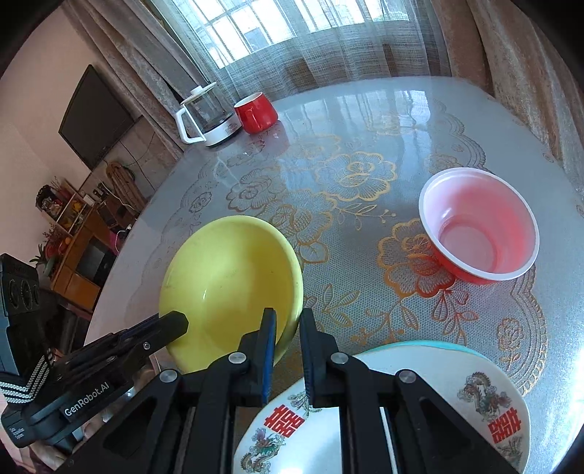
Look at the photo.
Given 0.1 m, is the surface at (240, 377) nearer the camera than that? Yes
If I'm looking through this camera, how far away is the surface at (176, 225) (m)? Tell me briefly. From the viewpoint of this photo, the surface at (176, 225) is 0.397 m away.
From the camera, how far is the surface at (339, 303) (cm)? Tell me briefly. The surface at (339, 303) lies at roughly 19.6 cm from the camera.
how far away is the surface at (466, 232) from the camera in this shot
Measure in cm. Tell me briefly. In this image, the depth of the surface at (466, 232) is roughly 17.1 cm.
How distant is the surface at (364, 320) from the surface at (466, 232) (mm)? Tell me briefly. From the surface at (466, 232) to the surface at (364, 320) it is 138 mm.
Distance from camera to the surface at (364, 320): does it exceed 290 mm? No
